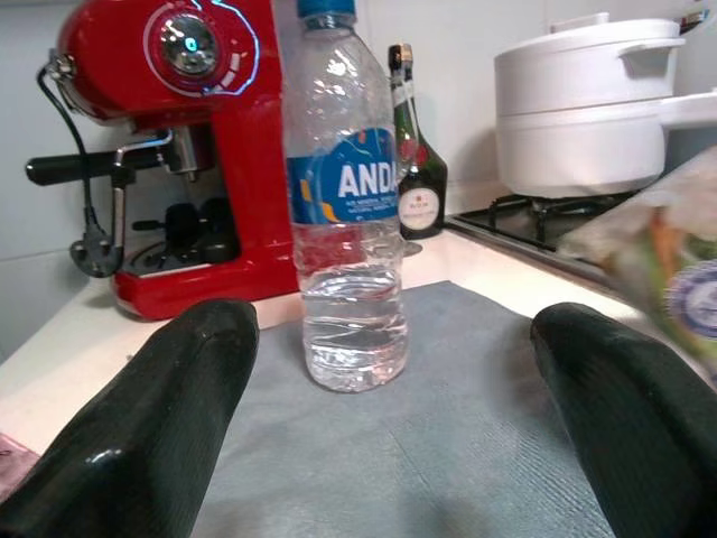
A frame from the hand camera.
distance from camera to point (323, 187) (centimeters):
22.5
range to point (280, 487) (centimeters):
19.7
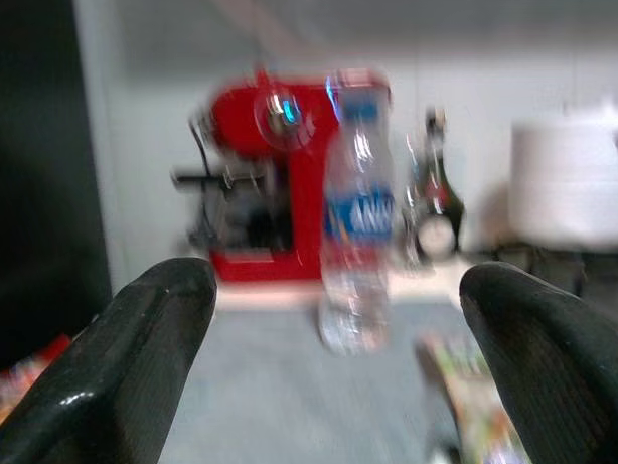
distance from camera to point (253, 179) (centimeters):
59.7
range to point (443, 230) (centimeters):
64.5
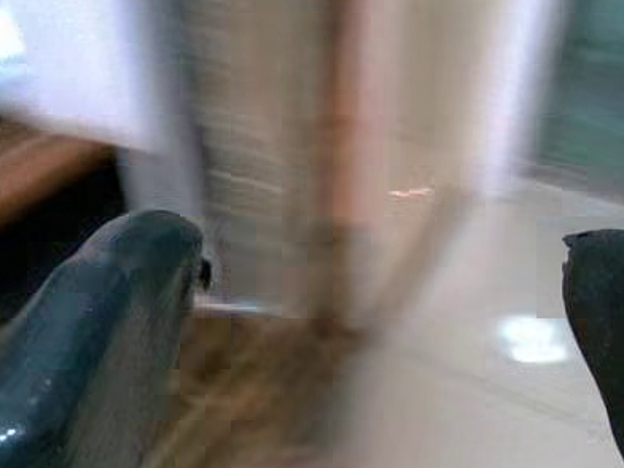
distance from camera to point (497, 457) (centimeters):
88.6
range to point (148, 284) (centimeters):
8.0
